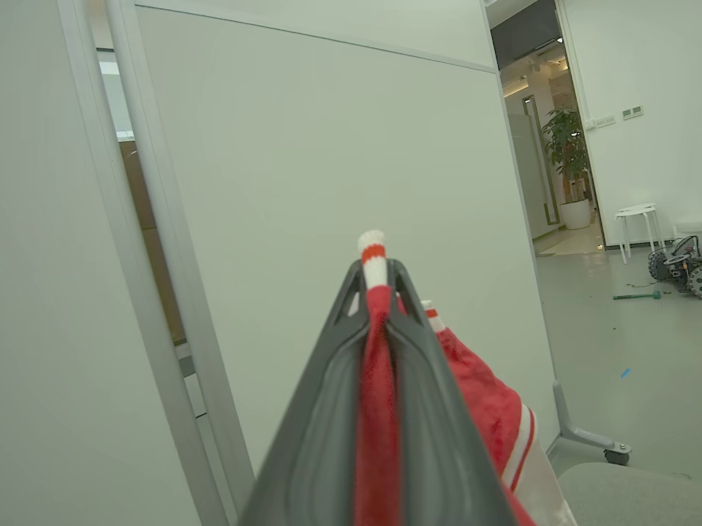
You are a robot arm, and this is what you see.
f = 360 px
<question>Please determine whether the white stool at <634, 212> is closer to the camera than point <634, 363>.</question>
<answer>Nope</answer>
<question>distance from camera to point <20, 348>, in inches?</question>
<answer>Roughly 15.7 in</answer>
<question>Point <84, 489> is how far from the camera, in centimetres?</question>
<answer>Roughly 42.4 cm</answer>
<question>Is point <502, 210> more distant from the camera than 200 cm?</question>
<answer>Nope</answer>
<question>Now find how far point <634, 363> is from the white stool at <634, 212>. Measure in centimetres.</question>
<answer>Roughly 187.6 cm</answer>
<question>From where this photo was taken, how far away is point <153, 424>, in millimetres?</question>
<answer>Roughly 472 mm</answer>
